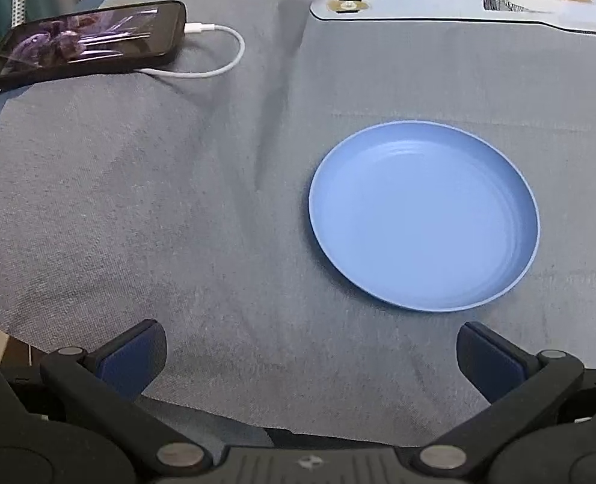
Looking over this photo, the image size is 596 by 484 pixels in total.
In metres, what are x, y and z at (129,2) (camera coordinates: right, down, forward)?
(-0.147, -0.202, 0.323)

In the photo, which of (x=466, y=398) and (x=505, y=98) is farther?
(x=505, y=98)

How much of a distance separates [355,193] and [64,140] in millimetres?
243

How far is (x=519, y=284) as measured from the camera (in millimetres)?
340

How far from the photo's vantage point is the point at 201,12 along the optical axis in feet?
1.123

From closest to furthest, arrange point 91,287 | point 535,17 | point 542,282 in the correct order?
point 91,287 → point 542,282 → point 535,17

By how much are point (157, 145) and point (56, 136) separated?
6.7cm

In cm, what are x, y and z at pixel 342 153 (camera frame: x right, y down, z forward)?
(4.0, -8.0, 39.9)

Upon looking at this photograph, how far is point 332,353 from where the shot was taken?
0.321 m

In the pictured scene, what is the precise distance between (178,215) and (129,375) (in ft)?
0.583

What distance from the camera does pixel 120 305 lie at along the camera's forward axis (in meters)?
0.229

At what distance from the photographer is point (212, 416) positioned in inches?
9.70

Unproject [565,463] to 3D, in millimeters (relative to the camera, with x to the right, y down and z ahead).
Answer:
(40, 34, 53)

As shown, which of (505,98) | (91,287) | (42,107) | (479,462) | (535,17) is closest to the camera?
(479,462)

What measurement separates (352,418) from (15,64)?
1.181 ft

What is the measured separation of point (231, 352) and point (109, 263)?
0.092m

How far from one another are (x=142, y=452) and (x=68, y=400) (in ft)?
0.086

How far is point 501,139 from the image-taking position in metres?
0.430

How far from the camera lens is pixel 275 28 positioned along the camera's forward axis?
0.408 metres

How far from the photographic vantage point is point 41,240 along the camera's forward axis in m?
0.215

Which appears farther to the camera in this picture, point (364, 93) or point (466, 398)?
point (364, 93)

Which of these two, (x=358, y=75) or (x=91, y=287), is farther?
(x=358, y=75)

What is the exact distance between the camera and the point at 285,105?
0.446m
